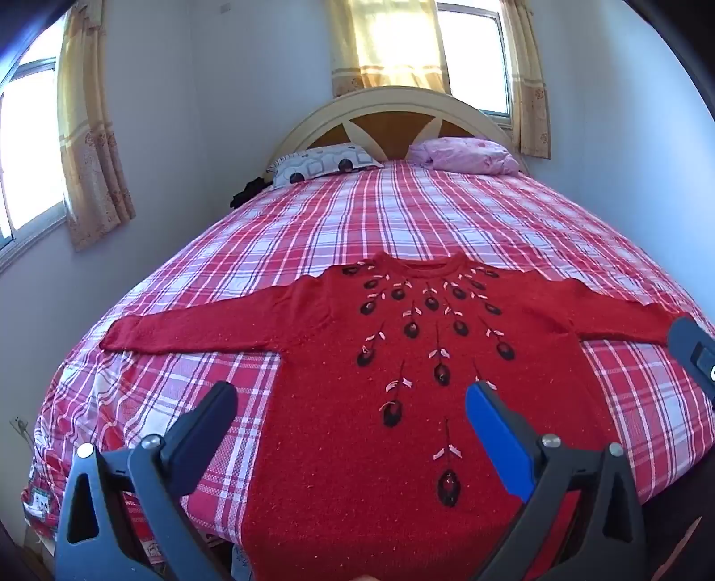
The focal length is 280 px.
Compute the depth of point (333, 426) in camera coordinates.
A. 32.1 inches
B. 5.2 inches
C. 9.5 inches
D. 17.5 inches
C. 9.5 inches
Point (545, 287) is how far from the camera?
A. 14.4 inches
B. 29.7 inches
A. 14.4 inches
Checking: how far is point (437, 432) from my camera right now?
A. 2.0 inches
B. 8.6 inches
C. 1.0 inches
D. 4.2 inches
B. 8.6 inches
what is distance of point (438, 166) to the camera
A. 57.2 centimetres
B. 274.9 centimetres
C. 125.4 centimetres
C. 125.4 centimetres
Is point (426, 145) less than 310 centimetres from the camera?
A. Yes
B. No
A. Yes
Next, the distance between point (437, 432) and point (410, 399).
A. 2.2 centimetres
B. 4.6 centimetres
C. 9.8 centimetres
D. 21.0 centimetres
B. 4.6 centimetres
